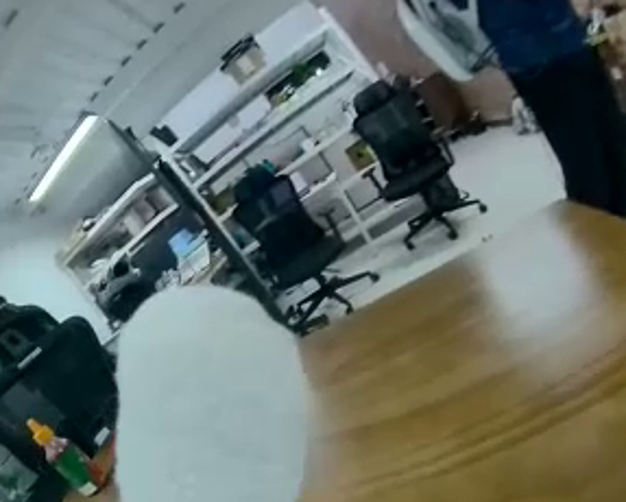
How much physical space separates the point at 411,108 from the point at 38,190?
3.491 m

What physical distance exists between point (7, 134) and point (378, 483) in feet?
11.949

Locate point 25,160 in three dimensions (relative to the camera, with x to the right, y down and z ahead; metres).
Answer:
(-2.983, -1.214, 2.781)

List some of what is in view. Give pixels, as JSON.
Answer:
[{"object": "cloth", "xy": [206, 481]}]

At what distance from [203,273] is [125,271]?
61.6 centimetres

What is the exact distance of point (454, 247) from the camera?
2.254 metres

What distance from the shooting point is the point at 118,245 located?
3836 mm

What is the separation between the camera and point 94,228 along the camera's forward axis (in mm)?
3257

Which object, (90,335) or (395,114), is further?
(395,114)

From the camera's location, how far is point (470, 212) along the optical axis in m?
2.624

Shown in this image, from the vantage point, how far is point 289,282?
7.172 ft

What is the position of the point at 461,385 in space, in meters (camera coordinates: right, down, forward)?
(0.139, 0.112, 0.288)

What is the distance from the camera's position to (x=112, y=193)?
396.7cm

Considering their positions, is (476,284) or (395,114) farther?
(395,114)

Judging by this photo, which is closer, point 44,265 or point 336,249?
point 336,249

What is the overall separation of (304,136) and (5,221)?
12.838 feet

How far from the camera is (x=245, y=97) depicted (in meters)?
3.231

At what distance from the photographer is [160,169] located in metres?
1.568
